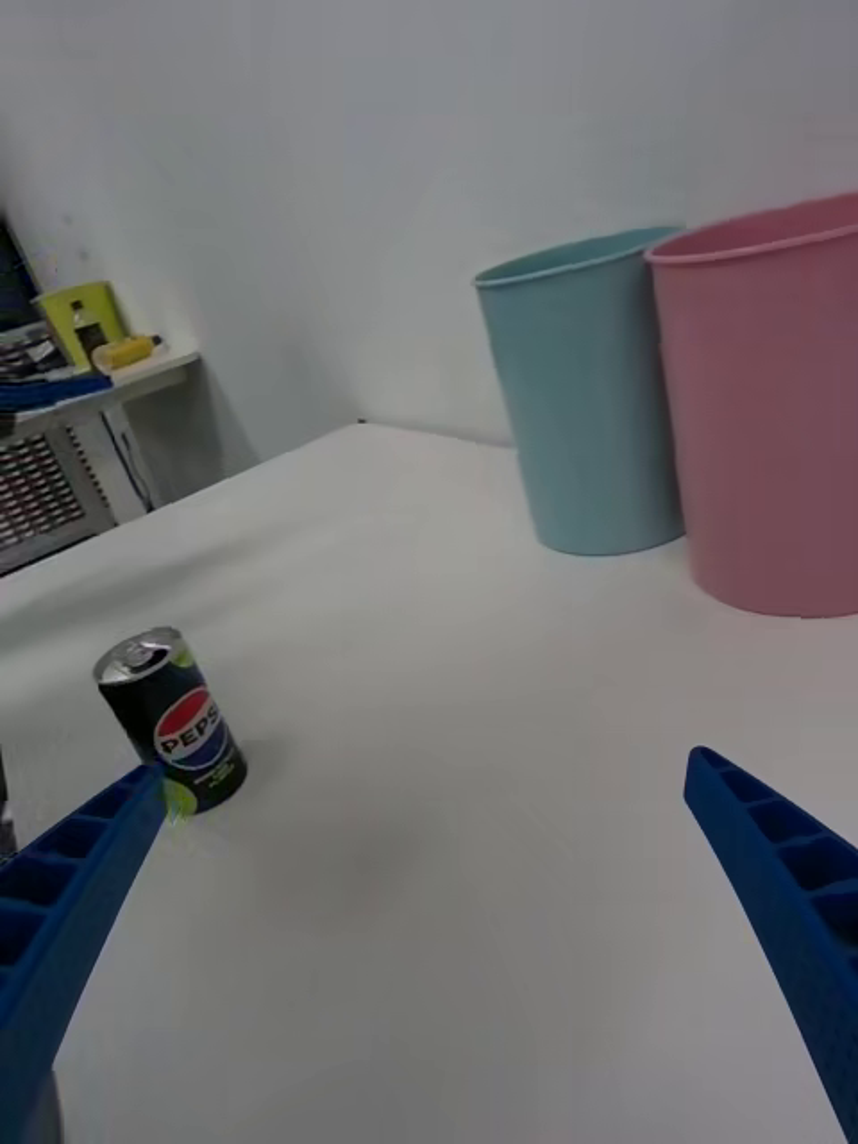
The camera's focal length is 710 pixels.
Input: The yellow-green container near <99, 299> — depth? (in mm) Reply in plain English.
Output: The yellow-green container near <99, 299> appears at a camera distance of 2097 millimeters.
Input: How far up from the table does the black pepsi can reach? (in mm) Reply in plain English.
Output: The black pepsi can stands 103 millimeters high.
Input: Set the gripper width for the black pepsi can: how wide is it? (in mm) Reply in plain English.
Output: The breadth of the black pepsi can is about 48 millimeters.
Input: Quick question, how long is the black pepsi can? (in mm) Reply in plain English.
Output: Lengthwise, the black pepsi can comes in at around 110 millimeters.
